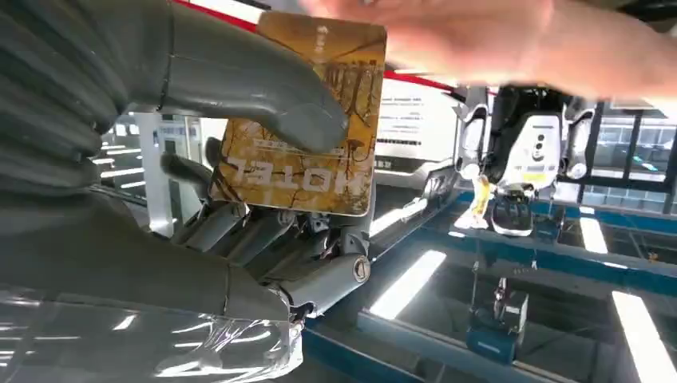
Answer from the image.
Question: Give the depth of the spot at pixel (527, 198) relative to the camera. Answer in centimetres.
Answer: Approx. 190.5 cm.

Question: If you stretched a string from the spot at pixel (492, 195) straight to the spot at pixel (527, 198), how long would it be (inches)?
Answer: Approx. 7.5 in.

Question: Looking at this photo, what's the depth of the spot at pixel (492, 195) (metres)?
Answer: Approx. 1.924 m.

